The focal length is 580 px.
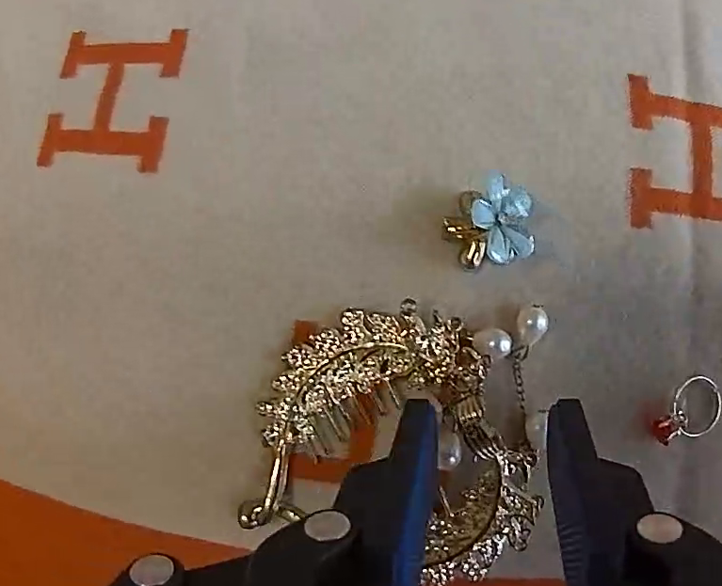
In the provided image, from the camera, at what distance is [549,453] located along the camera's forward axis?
0.105 meters

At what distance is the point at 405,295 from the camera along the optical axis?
14.2 centimetres

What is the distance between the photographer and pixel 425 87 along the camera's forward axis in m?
0.146

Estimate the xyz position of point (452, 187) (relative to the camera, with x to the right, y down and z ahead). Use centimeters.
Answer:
(2.3, -2.7, 14.3)

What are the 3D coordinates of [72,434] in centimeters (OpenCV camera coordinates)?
(-8.4, 4.0, 14.8)

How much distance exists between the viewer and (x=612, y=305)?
13.7cm

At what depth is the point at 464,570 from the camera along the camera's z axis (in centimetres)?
13.4

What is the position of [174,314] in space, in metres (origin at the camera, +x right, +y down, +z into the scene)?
(-0.050, 0.006, 0.148)

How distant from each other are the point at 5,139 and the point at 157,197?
0.216 feet

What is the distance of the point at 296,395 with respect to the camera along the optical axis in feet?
0.469

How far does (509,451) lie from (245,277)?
0.260 feet

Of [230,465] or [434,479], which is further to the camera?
[230,465]

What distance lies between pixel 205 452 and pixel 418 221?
0.081 metres

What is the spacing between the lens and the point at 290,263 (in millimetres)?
146

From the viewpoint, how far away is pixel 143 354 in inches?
5.82

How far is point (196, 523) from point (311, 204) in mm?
90

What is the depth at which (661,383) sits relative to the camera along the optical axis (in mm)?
134

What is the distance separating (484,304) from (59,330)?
119mm

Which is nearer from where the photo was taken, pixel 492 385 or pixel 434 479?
pixel 434 479
